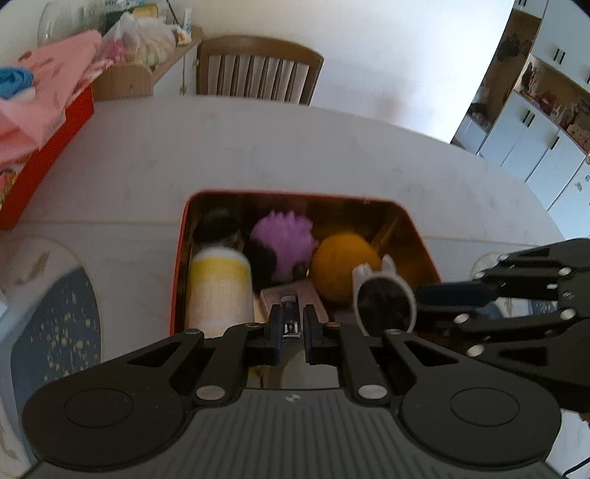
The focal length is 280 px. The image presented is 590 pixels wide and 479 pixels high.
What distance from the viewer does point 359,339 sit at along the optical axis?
0.093 metres

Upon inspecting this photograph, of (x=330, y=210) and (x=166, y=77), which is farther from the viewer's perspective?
(x=166, y=77)

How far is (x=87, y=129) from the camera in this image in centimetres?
32.0

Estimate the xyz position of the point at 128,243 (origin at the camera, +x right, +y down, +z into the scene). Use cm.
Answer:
(-15.0, -0.2, 22.2)

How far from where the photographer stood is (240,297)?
16.3 centimetres

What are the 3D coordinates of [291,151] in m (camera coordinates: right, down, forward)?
(0.000, -0.128, 0.358)

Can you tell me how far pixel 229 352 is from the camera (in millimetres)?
83

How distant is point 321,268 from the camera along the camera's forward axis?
0.194 metres

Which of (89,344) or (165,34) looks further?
(165,34)

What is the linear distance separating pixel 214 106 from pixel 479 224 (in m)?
0.469

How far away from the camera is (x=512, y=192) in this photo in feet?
1.585

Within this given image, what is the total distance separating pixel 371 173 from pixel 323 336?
30.7cm

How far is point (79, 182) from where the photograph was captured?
253 mm

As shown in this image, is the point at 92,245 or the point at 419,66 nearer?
the point at 92,245

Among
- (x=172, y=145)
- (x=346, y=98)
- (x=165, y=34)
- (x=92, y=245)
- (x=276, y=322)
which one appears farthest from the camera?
(x=346, y=98)

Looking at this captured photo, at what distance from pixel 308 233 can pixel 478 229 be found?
30.8 centimetres

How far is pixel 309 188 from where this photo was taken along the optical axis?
316mm

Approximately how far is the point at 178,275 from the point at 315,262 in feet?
0.313

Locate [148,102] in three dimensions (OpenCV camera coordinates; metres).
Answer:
(-0.253, -0.253, 0.391)

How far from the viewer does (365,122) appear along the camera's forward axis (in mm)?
476

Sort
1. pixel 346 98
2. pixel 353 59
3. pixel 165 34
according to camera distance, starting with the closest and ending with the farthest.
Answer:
pixel 165 34, pixel 353 59, pixel 346 98

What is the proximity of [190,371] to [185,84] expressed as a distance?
2.801 ft

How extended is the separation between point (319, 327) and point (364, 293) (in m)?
0.064
